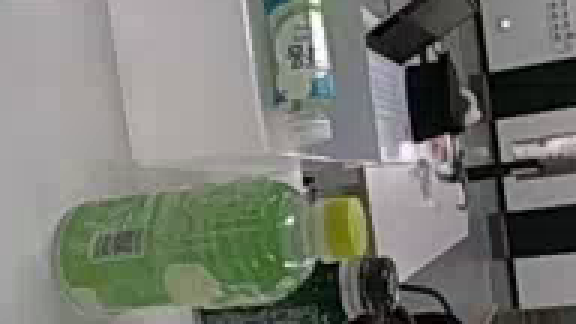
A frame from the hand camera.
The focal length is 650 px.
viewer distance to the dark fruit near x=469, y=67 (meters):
not found
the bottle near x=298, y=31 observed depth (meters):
0.60
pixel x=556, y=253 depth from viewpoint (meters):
8.21
